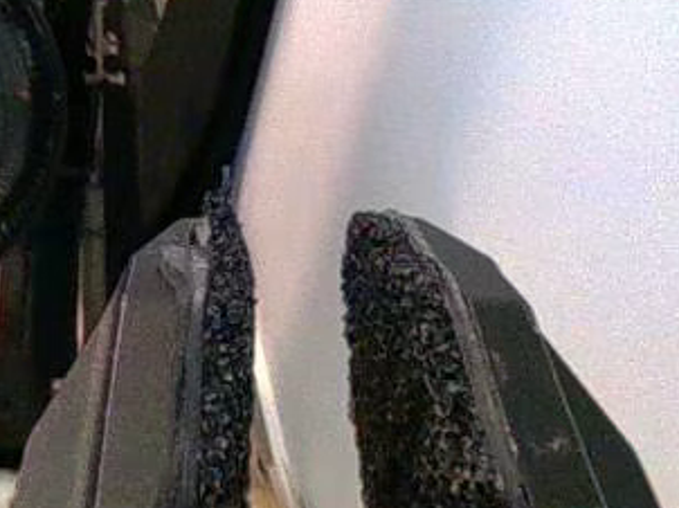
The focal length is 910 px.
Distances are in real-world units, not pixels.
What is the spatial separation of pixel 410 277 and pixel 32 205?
2.246ft

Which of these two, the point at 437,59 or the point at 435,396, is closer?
the point at 435,396

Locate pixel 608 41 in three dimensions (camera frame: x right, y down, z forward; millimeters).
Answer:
(137, -110, 483)

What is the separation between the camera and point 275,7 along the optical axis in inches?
40.23

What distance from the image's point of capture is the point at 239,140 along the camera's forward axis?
1.158 m

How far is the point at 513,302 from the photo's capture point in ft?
0.287

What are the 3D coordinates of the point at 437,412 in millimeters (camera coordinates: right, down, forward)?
(8, 13, 82)

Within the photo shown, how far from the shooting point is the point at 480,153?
0.604m

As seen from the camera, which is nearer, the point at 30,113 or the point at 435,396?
the point at 435,396

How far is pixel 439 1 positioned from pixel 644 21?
8.86 inches

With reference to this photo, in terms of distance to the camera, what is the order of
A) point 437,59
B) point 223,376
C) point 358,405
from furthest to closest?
point 437,59 → point 358,405 → point 223,376

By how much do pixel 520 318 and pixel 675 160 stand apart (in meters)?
0.384

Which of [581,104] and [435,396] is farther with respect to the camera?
[581,104]

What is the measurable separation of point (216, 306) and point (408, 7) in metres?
0.657

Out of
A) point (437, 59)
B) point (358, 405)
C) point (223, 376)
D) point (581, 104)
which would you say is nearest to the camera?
point (223, 376)

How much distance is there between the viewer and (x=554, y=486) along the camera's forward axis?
0.074 m

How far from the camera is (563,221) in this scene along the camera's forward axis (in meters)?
0.521

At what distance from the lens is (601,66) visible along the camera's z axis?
0.490m

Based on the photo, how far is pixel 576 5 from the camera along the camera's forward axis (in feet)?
1.672

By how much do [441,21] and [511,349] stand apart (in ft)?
1.973

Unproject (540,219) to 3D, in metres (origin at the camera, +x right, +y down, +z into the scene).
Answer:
(0.113, -0.021, 0.542)

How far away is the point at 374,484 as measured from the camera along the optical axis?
9.8 centimetres
